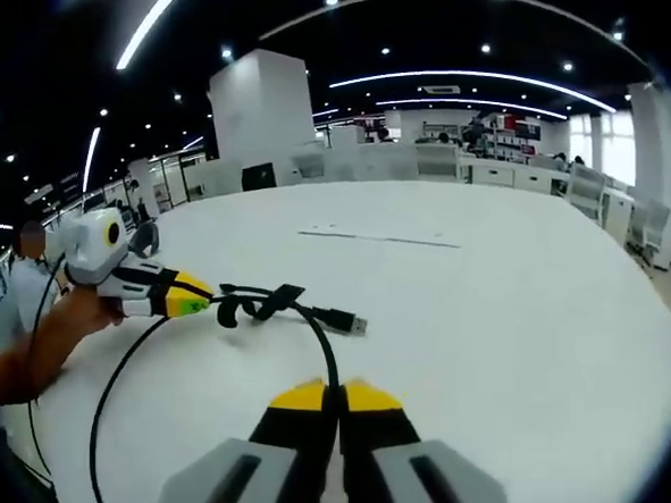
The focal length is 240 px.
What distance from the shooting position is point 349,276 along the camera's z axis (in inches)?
11.57

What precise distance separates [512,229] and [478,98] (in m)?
6.787

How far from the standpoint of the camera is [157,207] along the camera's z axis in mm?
5628

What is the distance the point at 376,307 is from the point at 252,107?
3093 mm

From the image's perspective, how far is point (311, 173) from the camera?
2638 mm

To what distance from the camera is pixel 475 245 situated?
0.327 metres

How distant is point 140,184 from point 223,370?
7.641 metres

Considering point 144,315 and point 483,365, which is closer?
point 483,365

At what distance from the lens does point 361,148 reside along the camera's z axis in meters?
1.041

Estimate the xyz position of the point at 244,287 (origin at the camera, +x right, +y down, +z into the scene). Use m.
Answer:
(-0.118, 0.046, 0.291)

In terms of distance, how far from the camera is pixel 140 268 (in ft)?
0.686

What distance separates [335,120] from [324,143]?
3961mm

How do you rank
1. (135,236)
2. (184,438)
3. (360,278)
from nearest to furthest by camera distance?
1. (184,438)
2. (360,278)
3. (135,236)

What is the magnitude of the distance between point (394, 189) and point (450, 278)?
1.910 feet

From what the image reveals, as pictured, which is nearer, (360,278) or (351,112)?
(360,278)

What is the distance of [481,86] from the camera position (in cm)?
411.7

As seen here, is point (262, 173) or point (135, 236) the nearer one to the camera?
point (135, 236)

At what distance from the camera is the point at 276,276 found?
1.046 ft

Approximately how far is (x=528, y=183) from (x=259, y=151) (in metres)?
2.993

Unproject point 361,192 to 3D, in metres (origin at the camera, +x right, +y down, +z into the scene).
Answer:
(0.087, -0.198, 0.782)

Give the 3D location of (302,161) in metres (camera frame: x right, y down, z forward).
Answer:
(-0.375, -1.038, 2.602)

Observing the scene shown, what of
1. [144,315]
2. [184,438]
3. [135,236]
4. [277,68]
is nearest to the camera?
[184,438]

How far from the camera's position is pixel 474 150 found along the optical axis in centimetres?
470.0
